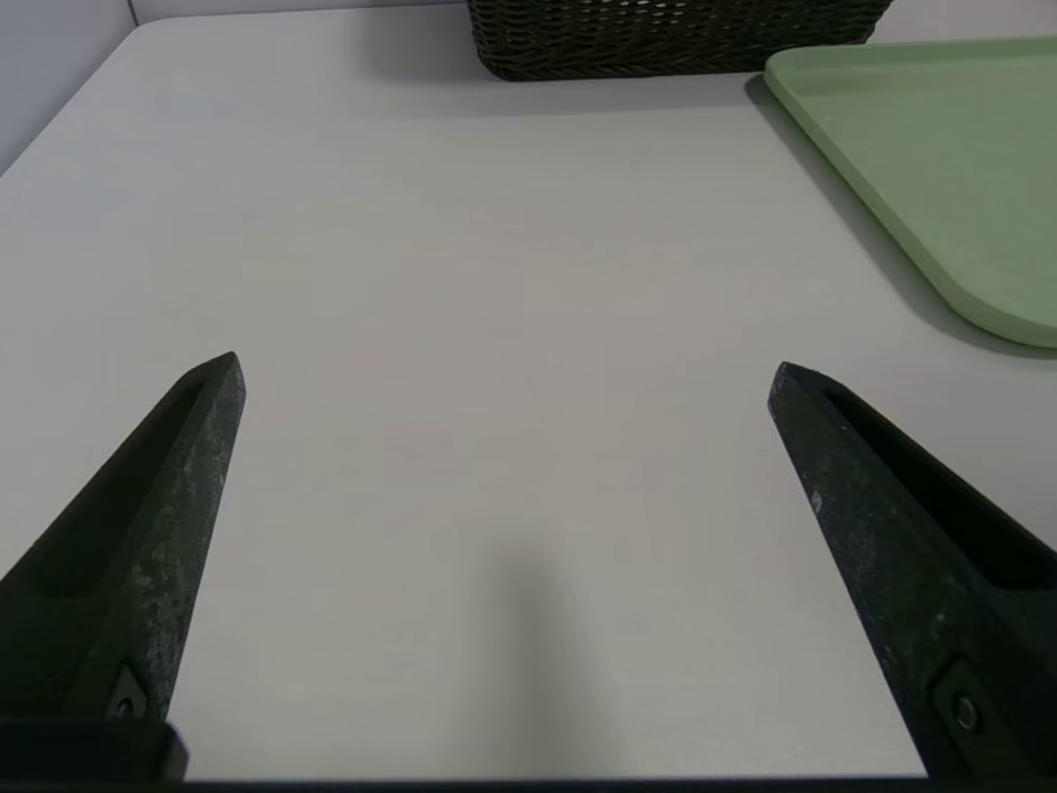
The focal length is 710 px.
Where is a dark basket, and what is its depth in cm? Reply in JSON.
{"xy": [548, 40], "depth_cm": 40.6}
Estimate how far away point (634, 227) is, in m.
0.315
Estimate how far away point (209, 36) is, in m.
0.523
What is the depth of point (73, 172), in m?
0.380
